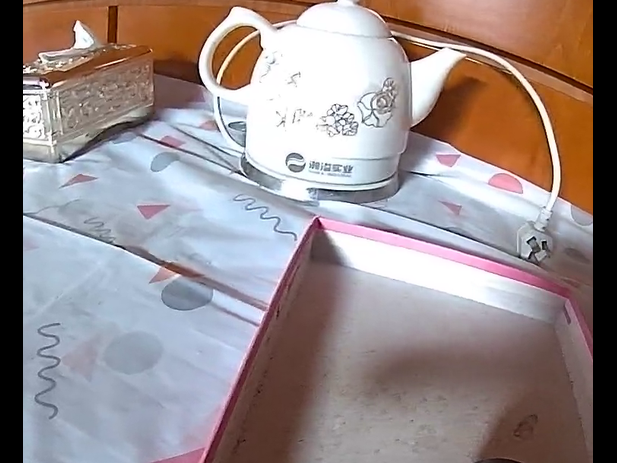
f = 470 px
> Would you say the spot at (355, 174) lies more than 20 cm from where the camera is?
Yep
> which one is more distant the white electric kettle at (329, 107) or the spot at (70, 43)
The spot at (70, 43)
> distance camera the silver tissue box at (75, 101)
43.2 cm
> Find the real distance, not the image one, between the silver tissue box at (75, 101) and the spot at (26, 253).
21.1 cm
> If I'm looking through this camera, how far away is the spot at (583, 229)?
43.8 cm
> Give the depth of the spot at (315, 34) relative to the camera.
37.1 cm
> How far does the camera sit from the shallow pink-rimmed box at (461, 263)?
29.7 cm
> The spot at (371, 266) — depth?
31.0 cm
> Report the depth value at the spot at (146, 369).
21.4 cm
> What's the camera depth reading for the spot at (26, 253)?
29.0 cm
